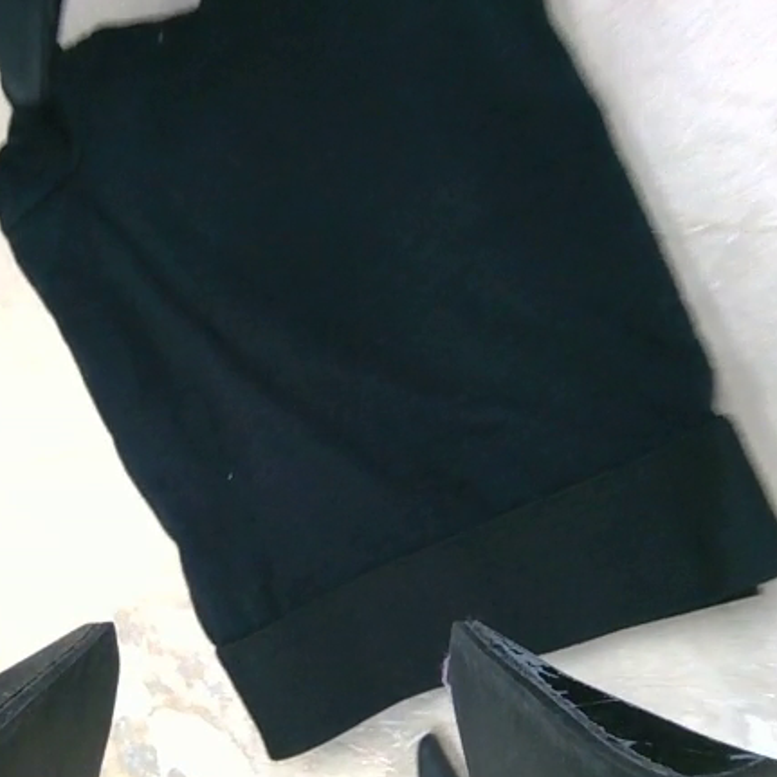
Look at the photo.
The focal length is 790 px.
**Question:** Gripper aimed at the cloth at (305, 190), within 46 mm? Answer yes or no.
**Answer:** yes

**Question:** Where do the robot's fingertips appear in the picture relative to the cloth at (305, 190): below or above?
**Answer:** below

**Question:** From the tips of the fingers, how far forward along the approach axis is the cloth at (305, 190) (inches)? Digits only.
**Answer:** 5.7

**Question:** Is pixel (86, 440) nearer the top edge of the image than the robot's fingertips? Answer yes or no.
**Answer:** yes

